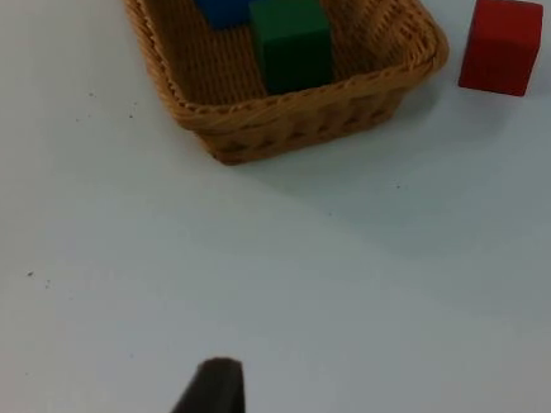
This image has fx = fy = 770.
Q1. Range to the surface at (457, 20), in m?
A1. The z-distance from the camera to the surface at (457, 20) is 0.635 metres.

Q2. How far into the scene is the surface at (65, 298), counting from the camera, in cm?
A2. Seen from the camera, the surface at (65, 298) lies at a depth of 46.3 centimetres.

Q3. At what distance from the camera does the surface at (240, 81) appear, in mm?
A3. In this image, the depth of the surface at (240, 81) is roughly 573 millimetres.

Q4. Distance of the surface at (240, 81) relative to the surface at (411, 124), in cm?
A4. The distance of the surface at (411, 124) from the surface at (240, 81) is about 13.0 centimetres.

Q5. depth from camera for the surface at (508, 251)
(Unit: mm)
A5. The distance between the lens and the surface at (508, 251) is 483 millimetres.

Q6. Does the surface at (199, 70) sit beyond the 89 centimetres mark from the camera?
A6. Nope.

